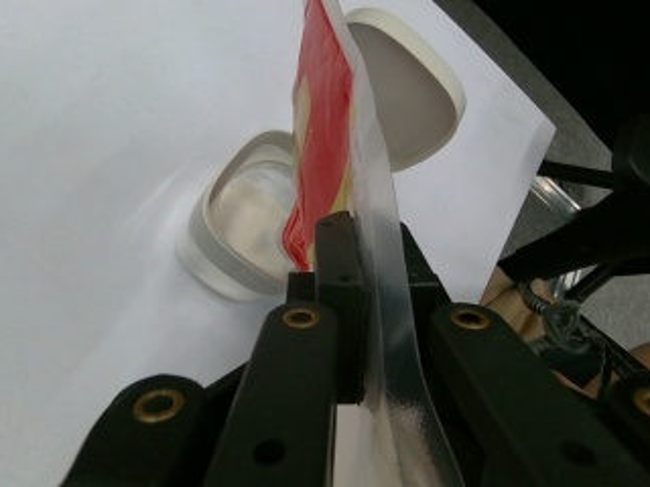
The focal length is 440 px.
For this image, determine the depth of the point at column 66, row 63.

That's 28.7 centimetres.

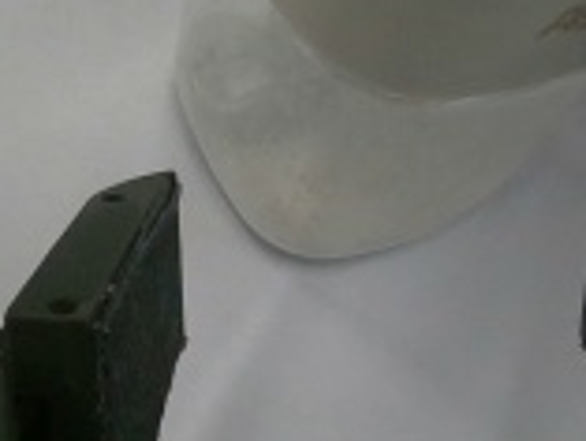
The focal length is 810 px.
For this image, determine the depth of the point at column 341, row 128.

That's 18.1 centimetres.

